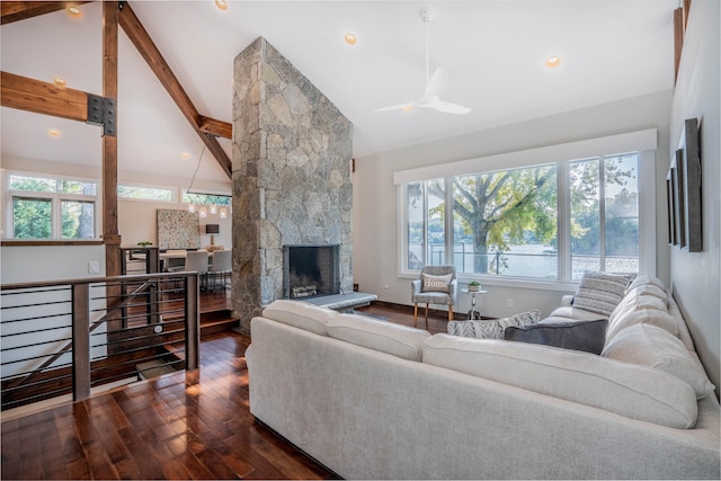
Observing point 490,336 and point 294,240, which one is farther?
point 294,240

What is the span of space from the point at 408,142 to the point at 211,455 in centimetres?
509

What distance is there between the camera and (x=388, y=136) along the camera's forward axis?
5.80 metres

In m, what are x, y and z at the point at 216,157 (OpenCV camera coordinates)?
(-3.02, -1.75, 7.14)

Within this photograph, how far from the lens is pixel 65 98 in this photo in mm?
3805

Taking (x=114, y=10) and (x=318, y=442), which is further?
(x=114, y=10)

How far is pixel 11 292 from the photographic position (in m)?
2.42

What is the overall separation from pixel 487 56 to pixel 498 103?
0.78 metres

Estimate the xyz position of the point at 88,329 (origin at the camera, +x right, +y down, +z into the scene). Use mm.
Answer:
(-2054, 672, 2566)

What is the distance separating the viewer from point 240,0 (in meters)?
3.90

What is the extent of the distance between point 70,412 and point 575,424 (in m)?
3.01

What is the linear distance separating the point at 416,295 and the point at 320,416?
3.23 metres

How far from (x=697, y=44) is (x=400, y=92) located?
3423mm

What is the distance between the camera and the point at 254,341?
2.16 m

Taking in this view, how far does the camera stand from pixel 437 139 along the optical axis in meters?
5.44

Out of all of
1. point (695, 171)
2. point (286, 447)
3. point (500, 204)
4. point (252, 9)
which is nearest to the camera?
point (695, 171)

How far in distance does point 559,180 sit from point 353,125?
10.6 feet

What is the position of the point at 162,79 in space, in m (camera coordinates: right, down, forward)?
(-3.13, -2.55, 5.39)

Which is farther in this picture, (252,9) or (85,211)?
(85,211)

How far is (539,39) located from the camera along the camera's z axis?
345 cm

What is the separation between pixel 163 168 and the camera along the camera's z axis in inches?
299

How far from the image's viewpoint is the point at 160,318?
4344mm

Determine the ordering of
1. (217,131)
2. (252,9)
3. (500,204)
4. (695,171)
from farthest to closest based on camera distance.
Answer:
(217,131) → (500,204) → (252,9) → (695,171)
